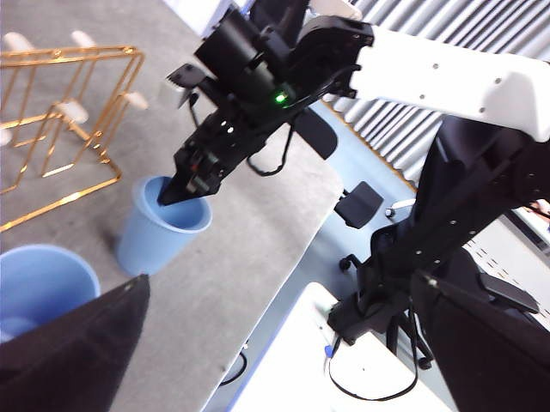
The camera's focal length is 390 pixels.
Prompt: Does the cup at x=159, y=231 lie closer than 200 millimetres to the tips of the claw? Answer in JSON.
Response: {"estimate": false}

